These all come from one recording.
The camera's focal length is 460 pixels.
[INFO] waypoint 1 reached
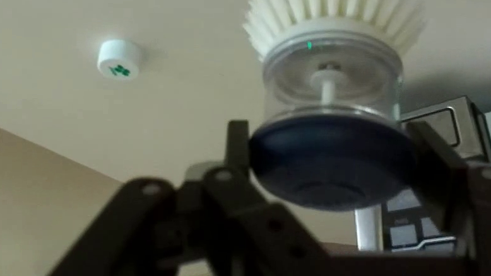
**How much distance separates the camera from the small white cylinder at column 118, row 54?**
around 31.8cm

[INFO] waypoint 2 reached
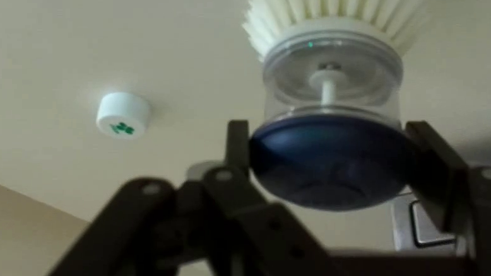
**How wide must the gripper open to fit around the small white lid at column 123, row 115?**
around 3.1cm

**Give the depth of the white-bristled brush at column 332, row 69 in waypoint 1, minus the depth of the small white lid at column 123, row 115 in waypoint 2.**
-11.0cm

